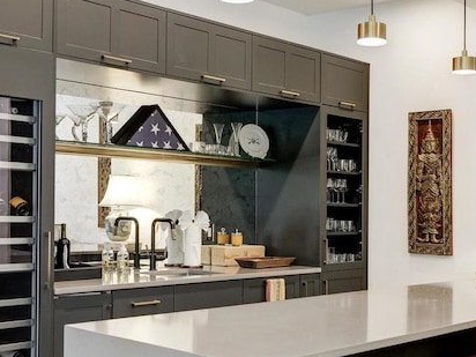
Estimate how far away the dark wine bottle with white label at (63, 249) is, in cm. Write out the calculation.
Edges: (63, 223), (62, 270)
Actual size ≈ 26.6 cm
Size in the image = √((63 - 62)² + (270 - 223)²) = 47 px
Focal length ≈ 790 px
Distance from the camera = focal length × actual size / size in the image = 790 × 26.6 / 47 = 447.1 cm
